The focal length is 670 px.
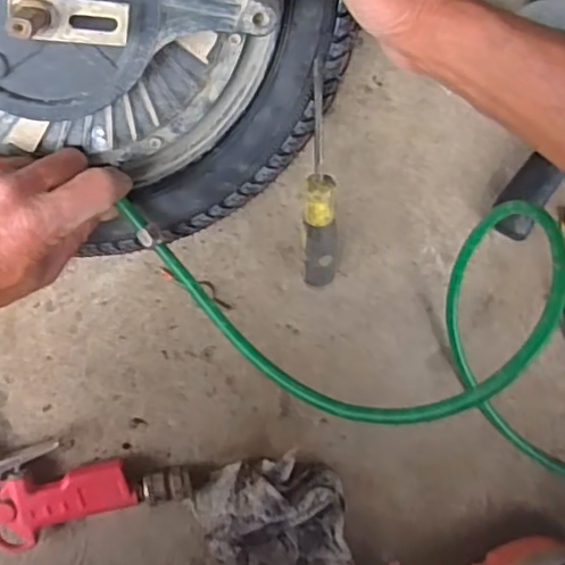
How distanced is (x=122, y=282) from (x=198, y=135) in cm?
14.6

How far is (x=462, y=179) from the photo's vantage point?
1.856ft

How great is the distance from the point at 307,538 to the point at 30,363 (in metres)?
0.255

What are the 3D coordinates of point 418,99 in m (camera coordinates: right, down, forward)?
(0.111, -0.152, 0.550)

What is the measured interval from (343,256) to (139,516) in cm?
25.7

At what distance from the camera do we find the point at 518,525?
2.031 ft

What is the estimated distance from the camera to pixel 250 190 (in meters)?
0.442

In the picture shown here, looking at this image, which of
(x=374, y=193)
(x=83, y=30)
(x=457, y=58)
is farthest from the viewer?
(x=374, y=193)

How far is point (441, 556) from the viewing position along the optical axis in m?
0.605

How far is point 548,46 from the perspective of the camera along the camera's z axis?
0.327 m

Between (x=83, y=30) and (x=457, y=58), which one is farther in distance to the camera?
(x=457, y=58)

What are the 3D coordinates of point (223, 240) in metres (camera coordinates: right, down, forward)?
(-0.047, -0.034, 0.523)

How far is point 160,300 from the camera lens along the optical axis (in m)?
0.516

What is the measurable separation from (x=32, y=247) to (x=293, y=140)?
0.176m

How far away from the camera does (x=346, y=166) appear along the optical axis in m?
0.541

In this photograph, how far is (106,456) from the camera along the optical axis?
1.720ft

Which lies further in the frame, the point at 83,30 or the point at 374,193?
the point at 374,193

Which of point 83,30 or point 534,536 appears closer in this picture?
point 83,30

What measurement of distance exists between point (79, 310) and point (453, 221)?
0.308 m

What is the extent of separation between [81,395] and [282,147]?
250mm

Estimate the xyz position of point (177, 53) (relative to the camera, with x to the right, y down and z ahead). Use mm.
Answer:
(-61, -134, 374)

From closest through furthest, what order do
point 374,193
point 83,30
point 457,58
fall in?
point 83,30
point 457,58
point 374,193

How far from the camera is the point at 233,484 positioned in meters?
0.528
